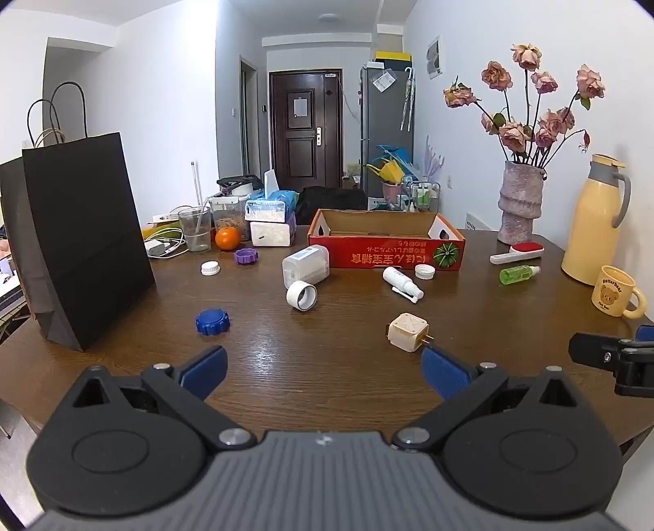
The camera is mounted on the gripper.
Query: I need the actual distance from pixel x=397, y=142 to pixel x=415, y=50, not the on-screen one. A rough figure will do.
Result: 110 cm
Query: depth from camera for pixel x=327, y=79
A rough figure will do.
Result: 428 cm
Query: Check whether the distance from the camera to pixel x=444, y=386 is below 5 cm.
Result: No
